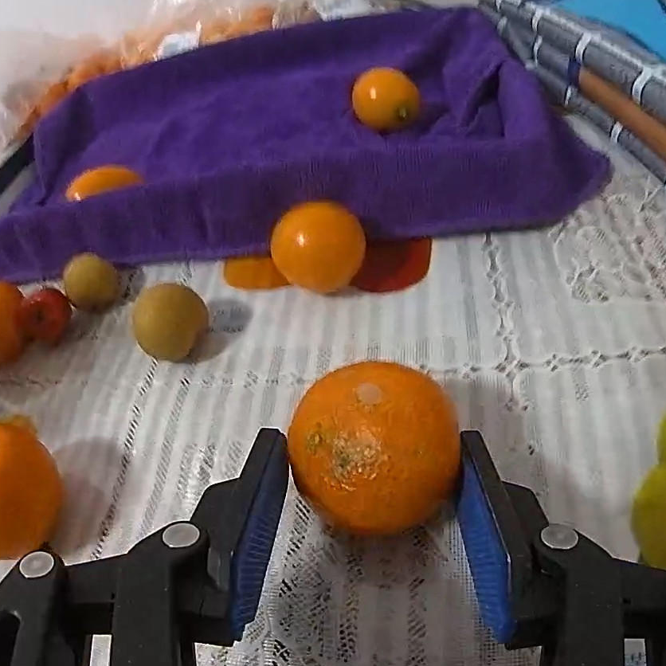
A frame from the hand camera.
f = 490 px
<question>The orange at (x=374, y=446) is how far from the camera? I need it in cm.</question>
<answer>9.6 cm</answer>
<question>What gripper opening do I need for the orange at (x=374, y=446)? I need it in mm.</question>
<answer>37 mm</answer>
